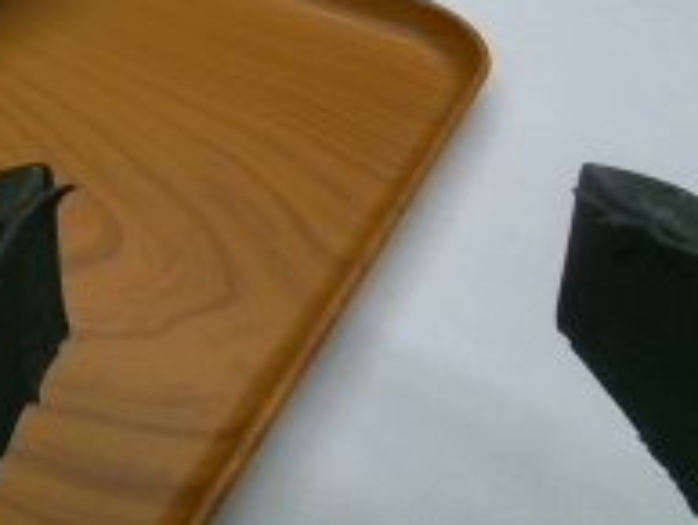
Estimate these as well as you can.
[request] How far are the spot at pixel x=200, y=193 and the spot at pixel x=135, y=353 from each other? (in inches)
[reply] roughly 1.9 in
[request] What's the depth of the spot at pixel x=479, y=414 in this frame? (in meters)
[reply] Estimated at 0.161 m.
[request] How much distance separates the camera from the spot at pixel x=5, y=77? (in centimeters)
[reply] 20.2 cm or so.
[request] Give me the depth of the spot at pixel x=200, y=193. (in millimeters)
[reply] Roughly 186 mm.
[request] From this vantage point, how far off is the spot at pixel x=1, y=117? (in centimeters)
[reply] It's about 19.1 cm away.
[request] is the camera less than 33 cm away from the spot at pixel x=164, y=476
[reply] Yes
